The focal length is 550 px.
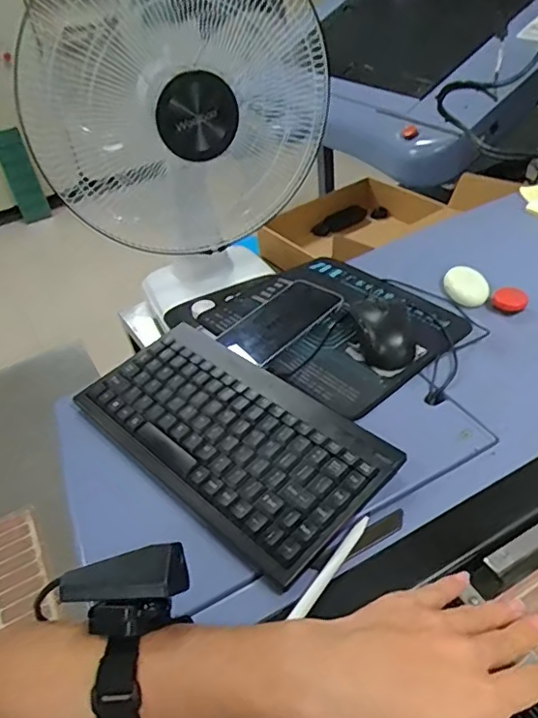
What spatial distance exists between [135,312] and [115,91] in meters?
0.452

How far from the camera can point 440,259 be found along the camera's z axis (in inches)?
29.02

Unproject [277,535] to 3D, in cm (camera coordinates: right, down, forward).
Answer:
(0.6, 13.1, 40.6)

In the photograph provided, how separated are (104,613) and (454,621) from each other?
20.1 centimetres

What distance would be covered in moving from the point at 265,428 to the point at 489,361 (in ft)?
0.835

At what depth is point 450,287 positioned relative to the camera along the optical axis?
699mm

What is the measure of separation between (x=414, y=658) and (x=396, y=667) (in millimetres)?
13

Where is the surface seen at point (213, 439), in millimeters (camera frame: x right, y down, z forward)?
(-49, 71, 480)

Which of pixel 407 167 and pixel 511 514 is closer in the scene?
pixel 511 514

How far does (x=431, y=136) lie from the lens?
1520mm

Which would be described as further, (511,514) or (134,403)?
(134,403)

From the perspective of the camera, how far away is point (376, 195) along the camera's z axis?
1454 mm

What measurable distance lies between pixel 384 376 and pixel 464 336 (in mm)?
116

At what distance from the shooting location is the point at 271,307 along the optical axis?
649 millimetres

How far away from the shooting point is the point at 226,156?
0.937m

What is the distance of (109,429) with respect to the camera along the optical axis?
520mm

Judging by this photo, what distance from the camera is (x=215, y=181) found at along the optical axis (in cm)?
98.2

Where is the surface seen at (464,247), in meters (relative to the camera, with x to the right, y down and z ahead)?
(0.270, -0.154, 0.754)

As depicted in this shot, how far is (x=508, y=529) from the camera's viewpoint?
0.420 meters

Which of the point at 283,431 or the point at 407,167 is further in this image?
the point at 407,167

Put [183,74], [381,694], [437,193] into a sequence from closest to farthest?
[381,694]
[183,74]
[437,193]

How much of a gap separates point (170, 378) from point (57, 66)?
1.568 ft

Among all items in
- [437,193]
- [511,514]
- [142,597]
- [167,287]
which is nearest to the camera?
[142,597]
